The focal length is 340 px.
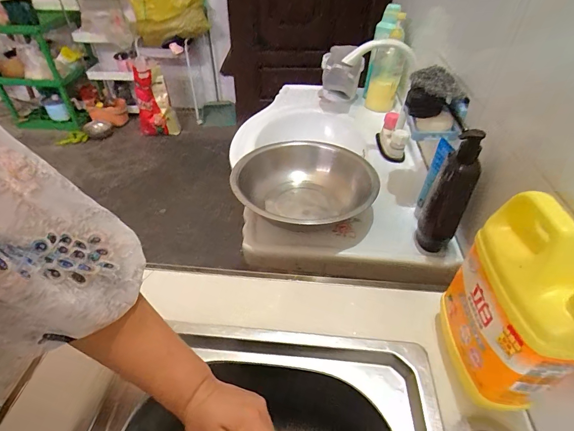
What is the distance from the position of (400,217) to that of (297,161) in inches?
10.03

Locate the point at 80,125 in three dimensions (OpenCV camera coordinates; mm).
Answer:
(-1445, -629, 2351)

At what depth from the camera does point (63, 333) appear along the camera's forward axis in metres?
0.286

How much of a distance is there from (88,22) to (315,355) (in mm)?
2538

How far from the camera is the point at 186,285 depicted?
0.522m

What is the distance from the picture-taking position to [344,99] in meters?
1.002

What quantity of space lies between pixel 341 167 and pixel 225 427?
21.13 inches

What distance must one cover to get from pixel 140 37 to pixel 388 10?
2045 mm

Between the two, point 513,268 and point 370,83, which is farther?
point 370,83

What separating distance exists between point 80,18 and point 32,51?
0.360m

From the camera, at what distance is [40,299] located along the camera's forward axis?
0.795 ft

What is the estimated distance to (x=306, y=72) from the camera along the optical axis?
2.100 metres

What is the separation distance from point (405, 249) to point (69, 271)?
1.682 ft

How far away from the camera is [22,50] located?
2.128 meters

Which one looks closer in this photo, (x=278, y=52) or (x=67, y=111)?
(x=278, y=52)

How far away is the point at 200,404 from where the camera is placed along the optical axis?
33.1 cm

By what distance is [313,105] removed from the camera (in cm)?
106.1

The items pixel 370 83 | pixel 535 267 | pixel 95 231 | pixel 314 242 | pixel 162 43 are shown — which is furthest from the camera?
pixel 162 43

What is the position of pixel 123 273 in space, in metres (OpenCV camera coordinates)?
(-0.160, 0.056, 0.328)

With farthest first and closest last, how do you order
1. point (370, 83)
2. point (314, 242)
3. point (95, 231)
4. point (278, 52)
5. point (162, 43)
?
point (162, 43), point (278, 52), point (370, 83), point (314, 242), point (95, 231)

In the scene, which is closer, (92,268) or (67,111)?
(92,268)

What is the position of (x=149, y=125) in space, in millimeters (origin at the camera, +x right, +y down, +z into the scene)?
(-960, -632, 2349)

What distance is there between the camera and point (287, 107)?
1.067m
